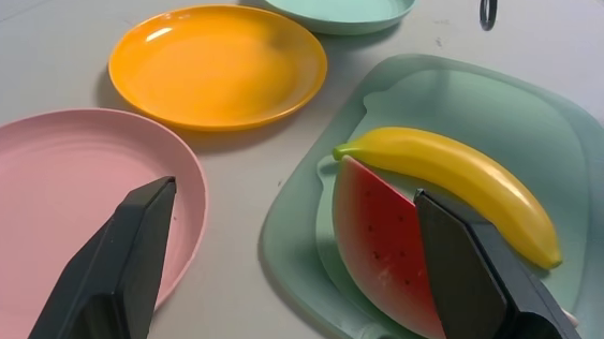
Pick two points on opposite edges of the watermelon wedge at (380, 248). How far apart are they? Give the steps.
Real size ≈ 9.0 cm
Edge pixels: (361, 164), (398, 322)
Size in the image = √((398 − 361)² + (322 − 164)²) = 162 px
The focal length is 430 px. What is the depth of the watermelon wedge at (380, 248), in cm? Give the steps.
Distance from the camera = focal length × real size / size in the image = 430 × 9.0 / 162 = 23.9 cm
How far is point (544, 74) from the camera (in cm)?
43.1
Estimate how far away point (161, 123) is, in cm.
35.8
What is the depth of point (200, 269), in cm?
27.7
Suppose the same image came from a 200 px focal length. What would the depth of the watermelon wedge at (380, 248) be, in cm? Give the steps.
Distance from the camera = focal length × real size / size in the image = 200 × 9.0 / 162 = 11.1 cm
